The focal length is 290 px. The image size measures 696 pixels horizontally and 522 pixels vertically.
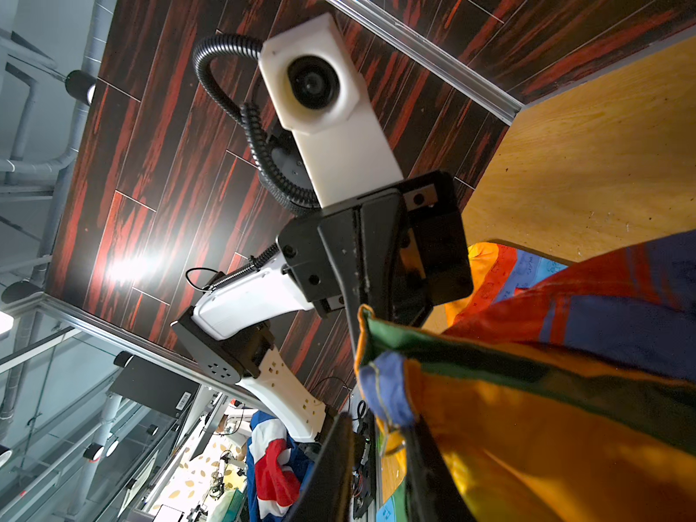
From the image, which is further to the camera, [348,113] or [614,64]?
[614,64]

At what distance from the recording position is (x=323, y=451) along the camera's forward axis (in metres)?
0.076

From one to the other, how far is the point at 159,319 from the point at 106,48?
634mm

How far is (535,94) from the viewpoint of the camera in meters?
0.599

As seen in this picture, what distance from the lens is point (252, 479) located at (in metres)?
0.931

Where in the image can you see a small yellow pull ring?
(393,444)

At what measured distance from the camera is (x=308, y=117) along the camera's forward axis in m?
0.130

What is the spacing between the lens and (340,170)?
0.159 meters

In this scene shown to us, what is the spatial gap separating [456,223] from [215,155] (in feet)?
2.488

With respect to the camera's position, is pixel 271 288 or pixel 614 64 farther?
pixel 614 64

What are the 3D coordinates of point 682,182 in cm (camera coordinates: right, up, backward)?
(28.6, 6.2, -22.8)

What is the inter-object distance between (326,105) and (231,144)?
72.0 centimetres

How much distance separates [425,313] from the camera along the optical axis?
0.165 meters

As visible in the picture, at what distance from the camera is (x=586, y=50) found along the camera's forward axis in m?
0.419

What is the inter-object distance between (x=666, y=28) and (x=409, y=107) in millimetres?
478

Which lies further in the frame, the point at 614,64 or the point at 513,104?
the point at 513,104

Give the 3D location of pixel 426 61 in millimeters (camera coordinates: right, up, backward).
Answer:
(191, 449, -692)

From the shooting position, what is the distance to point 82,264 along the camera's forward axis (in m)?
0.836
